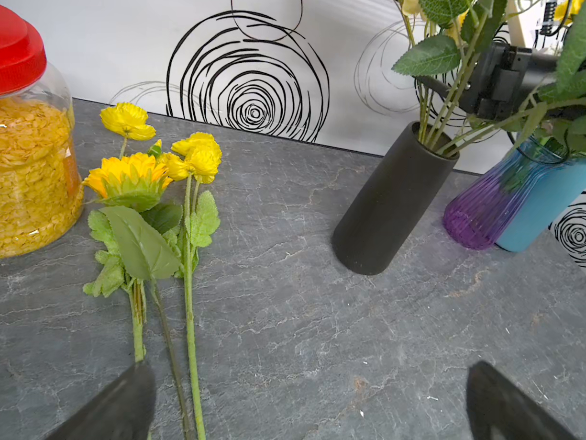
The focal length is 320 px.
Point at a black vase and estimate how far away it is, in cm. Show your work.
Location: (396, 195)
Endpoints: (365, 183), (419, 219)
Span in the image = √((419 - 365)² + (219 - 183)²) = 65 px
Physical span ≈ 7.9 cm
Depth = focal length · physical span / span in the image = 320 · 7.9 / 65 = 38.9 cm
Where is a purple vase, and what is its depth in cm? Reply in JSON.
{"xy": [479, 213], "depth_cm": 59.1}
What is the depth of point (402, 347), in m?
0.428
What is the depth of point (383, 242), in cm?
42.9
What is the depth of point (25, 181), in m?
0.291
